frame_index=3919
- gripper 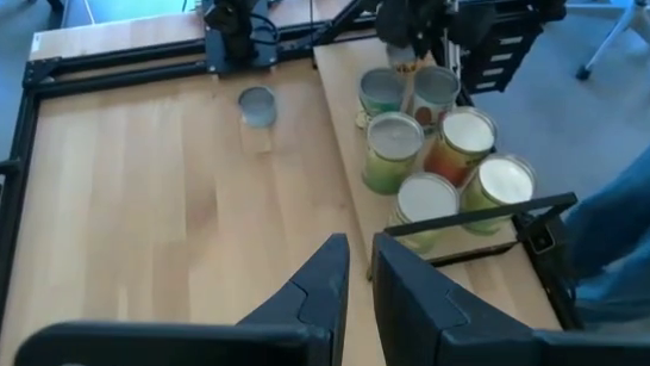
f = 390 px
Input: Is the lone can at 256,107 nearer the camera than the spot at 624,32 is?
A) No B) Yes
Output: B) Yes
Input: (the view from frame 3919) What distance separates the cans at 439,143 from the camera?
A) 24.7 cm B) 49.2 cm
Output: B) 49.2 cm
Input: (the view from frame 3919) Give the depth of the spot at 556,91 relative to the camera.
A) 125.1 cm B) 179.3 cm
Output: B) 179.3 cm
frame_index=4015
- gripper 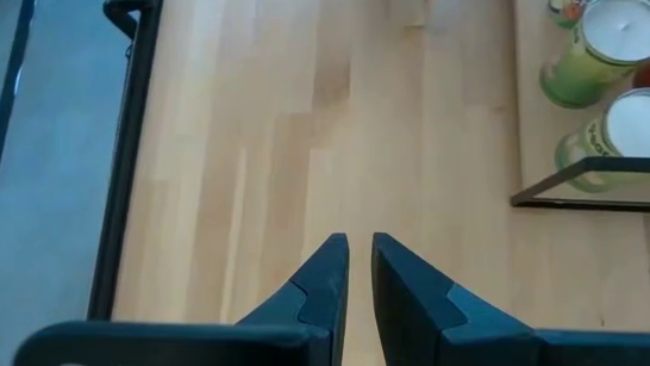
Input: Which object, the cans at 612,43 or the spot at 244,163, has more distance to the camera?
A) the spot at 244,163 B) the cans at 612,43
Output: A) the spot at 244,163
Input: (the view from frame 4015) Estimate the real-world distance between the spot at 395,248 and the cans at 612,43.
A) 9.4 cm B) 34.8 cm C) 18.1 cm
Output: B) 34.8 cm
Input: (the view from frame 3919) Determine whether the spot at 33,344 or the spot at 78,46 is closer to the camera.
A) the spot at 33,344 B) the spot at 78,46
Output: A) the spot at 33,344
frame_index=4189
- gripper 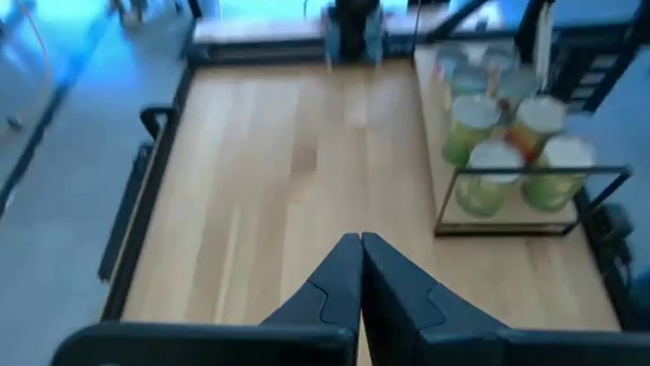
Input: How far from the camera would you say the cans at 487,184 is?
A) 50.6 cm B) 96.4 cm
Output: A) 50.6 cm
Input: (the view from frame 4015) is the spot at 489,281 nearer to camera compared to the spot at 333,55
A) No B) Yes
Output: B) Yes
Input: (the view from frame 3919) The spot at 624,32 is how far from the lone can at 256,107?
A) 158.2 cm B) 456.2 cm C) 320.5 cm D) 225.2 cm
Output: D) 225.2 cm
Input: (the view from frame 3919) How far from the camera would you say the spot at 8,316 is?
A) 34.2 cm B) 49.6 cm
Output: B) 49.6 cm
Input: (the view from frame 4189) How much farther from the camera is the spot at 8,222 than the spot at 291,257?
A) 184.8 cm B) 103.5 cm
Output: B) 103.5 cm
